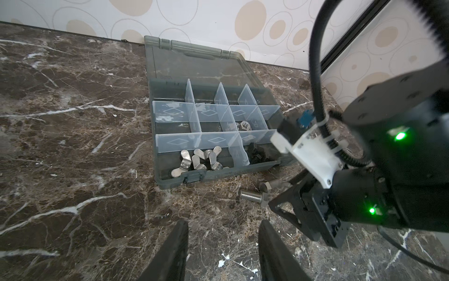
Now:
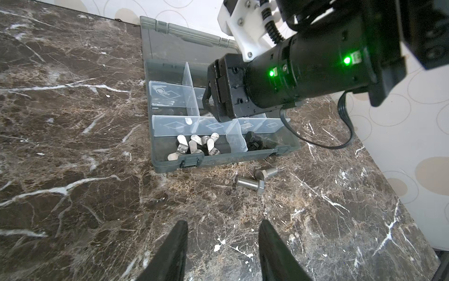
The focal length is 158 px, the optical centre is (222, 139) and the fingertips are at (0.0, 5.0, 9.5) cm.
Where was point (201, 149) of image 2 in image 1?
[203, 163]
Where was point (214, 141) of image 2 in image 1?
[217, 155]
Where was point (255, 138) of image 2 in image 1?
[258, 150]
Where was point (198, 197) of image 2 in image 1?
[201, 211]
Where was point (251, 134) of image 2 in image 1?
[253, 145]
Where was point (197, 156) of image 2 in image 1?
[199, 172]
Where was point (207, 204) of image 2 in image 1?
[210, 218]
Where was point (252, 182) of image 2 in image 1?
[255, 195]
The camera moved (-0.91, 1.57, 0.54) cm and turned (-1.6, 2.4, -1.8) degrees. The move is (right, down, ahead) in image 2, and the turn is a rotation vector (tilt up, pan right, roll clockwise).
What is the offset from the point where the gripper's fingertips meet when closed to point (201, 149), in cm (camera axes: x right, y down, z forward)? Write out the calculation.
Same point in image 1: (203, 163)
Lens distortion: small
Corrected for the turn = (203, 163) rotated by (1.6, -2.4, 1.8) degrees = (196, 158)
Parallax in y = 158 - 149 = 9 px, too small to triangulate
Estimated depth: about 29.1 cm
Right of the camera: about -4.0 cm
Down from the camera: about 1.7 cm
Offset = (right, down, depth) - fingertips = (-4.0, 1.7, 29.1) - (0.0, 5.0, 9.5) = (-4.0, -3.3, 19.6) cm
Would closing now pinch that exact spot? no
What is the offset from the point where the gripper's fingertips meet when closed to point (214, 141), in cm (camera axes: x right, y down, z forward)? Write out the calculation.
Same point in image 1: (217, 155)
Lens distortion: small
Corrected for the turn = (217, 155) rotated by (1.6, -2.4, 1.8) degrees = (210, 150)
Parallax in y = 150 - 141 = 9 px, too small to triangulate
Estimated depth: about 30.0 cm
Right of the camera = (x - centre x) * depth / focal length = (214 - 222) * 30.0 / 158 = -1.5 cm
Down from the camera = (y - centre y) * depth / focal length = (141 - 139) * 30.0 / 158 = 0.4 cm
Offset = (right, down, depth) - fingertips = (-1.5, 0.4, 30.0) - (0.0, 5.0, 9.5) = (-1.5, -4.6, 20.5) cm
Would closing now pinch that exact spot? no
